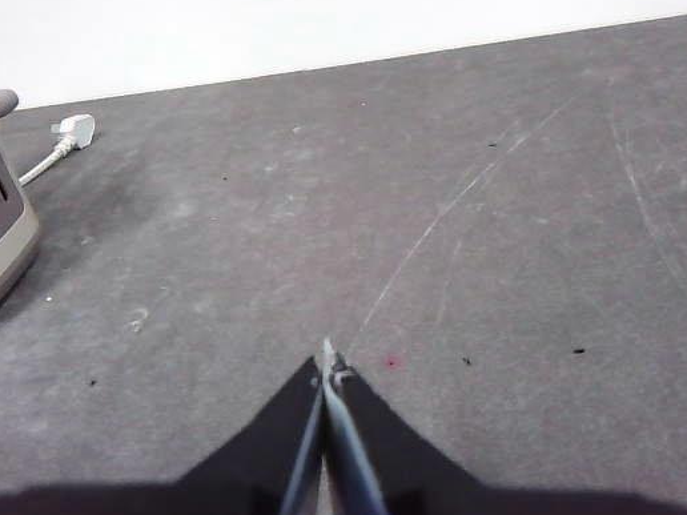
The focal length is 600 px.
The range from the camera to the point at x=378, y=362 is 30.4 cm.
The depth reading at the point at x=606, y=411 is 26.2 cm.
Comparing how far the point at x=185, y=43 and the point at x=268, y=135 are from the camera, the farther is the point at x=185, y=43.
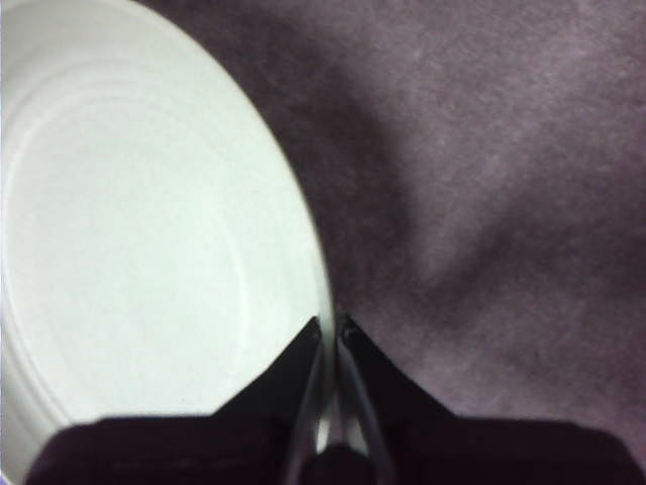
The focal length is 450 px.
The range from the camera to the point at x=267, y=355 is 15.1 cm.
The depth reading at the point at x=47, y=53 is 15.6 cm.
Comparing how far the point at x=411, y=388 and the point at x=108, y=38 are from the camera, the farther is the point at x=108, y=38.
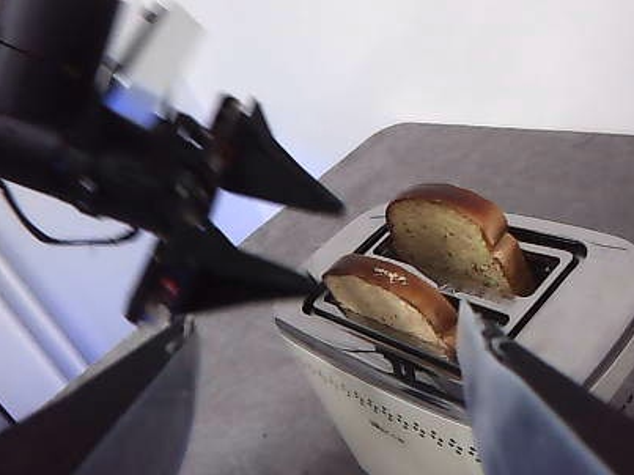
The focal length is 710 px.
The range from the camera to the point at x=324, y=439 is 65.5 cm.
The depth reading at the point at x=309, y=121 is 136.8 cm.
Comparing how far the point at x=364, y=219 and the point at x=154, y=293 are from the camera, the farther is the point at x=364, y=219.
